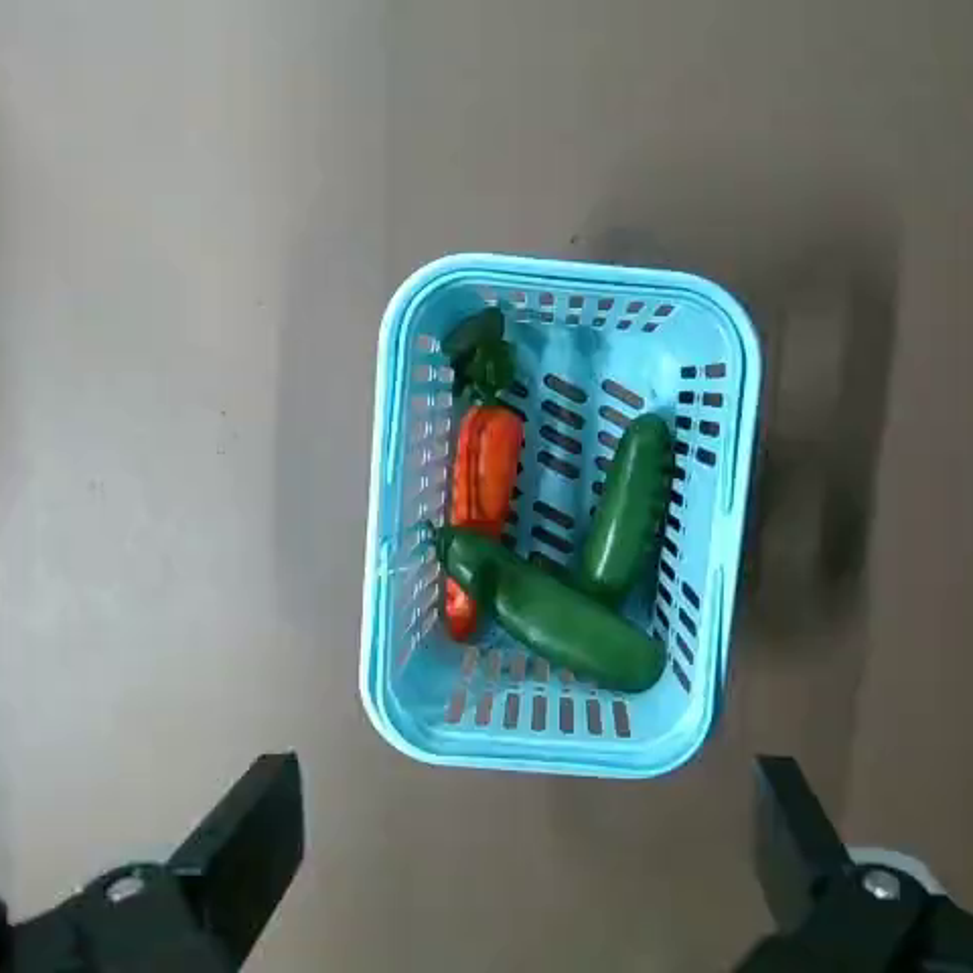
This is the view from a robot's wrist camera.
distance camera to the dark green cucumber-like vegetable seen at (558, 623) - 0.499 m.
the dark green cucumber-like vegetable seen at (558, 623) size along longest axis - 0.165 m.
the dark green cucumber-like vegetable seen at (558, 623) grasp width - 0.046 m.
